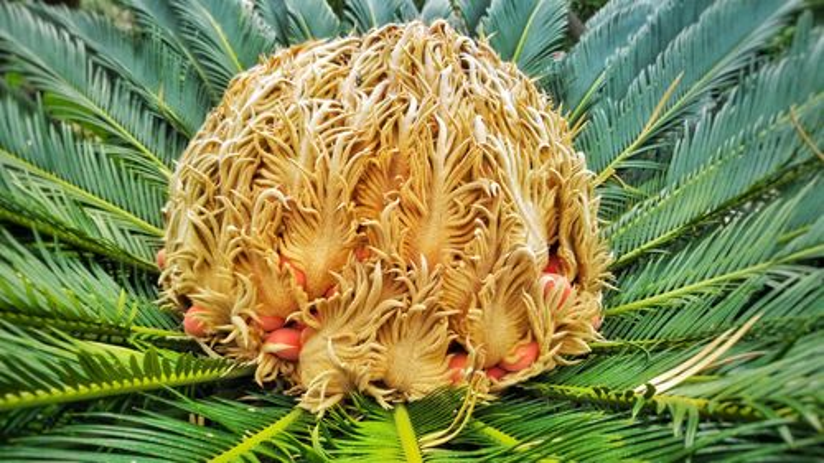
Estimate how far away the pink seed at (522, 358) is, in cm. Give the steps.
Edge pixels: (506, 371), (537, 343)
True size ≈ 2.8 cm
Apparent size = √((537 - 506)² + (371 - 343)²) = 42 px
Focal length ≈ 760 px
Depth = focal length × true size / apparent size = 760 × 2.8 / 42 = 50.7 cm
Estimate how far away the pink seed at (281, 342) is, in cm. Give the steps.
Edge pixels: (262, 345), (301, 345)
True size ≈ 2.5 cm
Apparent size = 301 - 262 = 39 px
Depth = focal length × true size / apparent size = 760 × 2.5 / 39 = 48.7 cm
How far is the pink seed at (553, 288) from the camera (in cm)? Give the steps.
Edge pixels: (558, 274), (558, 306)
True size ≈ 2.2 cm
Apparent size = 306 - 274 = 32 px
Depth = focal length × true size / apparent size = 760 × 2.2 / 32 = 52.3 cm
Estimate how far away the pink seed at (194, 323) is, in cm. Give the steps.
Edge pixels: (191, 306), (197, 337)
True size ≈ 2.2 cm
Apparent size = √((197 - 191)² + (337 - 306)²) = 32 px
Depth = focal length × true size / apparent size = 760 × 2.2 / 32 = 52.3 cm
